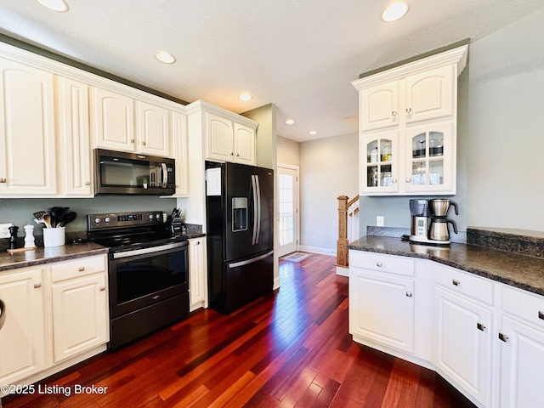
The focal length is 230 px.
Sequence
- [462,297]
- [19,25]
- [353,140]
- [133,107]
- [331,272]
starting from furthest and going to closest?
[353,140] > [331,272] > [133,107] > [19,25] > [462,297]

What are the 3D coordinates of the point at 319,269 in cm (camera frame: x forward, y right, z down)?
(419, 87, 121)

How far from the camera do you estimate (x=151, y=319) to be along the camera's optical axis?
2.23 m

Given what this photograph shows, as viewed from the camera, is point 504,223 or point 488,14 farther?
point 504,223

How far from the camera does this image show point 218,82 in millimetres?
2646

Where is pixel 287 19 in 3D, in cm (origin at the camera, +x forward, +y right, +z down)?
(169, 12, -137)

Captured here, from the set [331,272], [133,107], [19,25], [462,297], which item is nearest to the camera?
[462,297]

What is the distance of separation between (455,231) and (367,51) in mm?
1807

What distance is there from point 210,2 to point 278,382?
8.91ft

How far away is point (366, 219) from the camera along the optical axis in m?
2.56

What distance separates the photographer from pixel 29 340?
62.8 inches

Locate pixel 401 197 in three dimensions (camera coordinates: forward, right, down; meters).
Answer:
(2.35, 1.34, -0.07)

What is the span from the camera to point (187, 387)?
1.62m

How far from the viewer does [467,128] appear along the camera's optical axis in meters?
2.02

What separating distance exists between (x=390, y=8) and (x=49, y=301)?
3234mm

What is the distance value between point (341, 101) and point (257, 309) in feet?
9.75

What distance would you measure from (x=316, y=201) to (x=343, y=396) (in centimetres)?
411

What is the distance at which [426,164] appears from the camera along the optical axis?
6.70 ft

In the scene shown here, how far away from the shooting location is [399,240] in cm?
222

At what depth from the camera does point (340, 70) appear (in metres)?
2.39

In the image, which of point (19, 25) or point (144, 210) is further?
point (144, 210)

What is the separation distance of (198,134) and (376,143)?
2.00 m
